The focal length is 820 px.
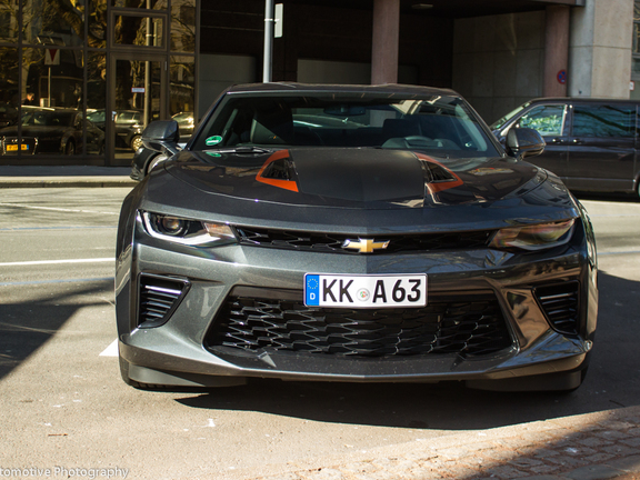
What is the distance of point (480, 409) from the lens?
376 centimetres

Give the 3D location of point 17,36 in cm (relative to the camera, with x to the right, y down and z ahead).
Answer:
(-714, -480, 1943)

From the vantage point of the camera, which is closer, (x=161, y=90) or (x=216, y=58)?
(x=161, y=90)

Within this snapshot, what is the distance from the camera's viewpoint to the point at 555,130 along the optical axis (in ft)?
49.9

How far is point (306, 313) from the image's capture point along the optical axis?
3.27 metres

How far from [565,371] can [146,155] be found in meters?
12.2

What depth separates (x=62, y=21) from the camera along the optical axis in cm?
1984

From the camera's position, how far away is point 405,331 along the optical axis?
10.8 feet

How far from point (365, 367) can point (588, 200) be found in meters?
13.9

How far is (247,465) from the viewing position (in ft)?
10.1

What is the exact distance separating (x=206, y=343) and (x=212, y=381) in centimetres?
21

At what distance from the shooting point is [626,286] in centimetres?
704

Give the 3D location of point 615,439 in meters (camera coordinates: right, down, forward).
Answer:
(1.15, 0.78, 3.20)

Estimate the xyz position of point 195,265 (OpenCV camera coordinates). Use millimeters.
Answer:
(-498, 100, 3281)

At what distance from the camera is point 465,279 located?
323 cm

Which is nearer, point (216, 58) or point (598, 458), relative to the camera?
point (598, 458)

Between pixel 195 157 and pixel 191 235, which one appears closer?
pixel 191 235

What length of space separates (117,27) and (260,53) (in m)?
7.02

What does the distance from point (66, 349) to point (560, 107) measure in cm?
1241

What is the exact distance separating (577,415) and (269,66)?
14.0 meters

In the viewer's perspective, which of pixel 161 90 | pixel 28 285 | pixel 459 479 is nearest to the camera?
pixel 459 479

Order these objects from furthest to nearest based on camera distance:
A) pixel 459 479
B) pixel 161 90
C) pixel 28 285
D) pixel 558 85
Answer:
pixel 558 85
pixel 161 90
pixel 28 285
pixel 459 479

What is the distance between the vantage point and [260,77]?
26.9 metres
